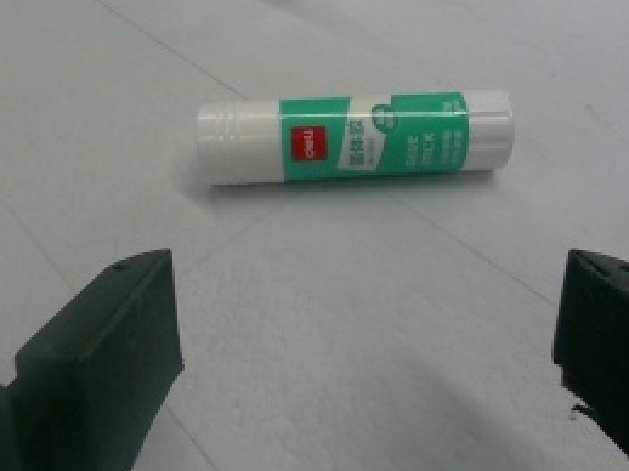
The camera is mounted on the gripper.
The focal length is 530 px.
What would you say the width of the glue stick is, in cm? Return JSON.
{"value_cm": 2.3}

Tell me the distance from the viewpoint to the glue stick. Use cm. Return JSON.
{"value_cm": 15.8}

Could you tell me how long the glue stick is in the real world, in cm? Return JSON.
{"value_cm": 9.6}

